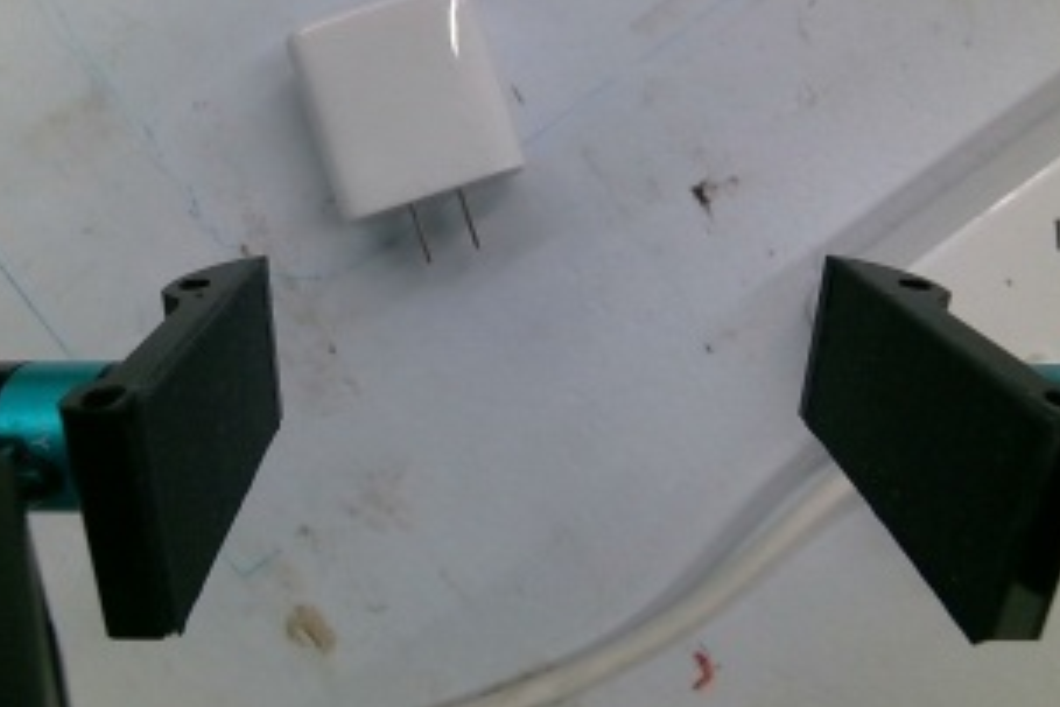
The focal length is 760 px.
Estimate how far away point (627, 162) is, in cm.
20.8
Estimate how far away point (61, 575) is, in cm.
20.8
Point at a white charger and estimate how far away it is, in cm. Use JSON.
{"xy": [400, 85], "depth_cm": 18.0}
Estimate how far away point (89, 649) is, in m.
0.21
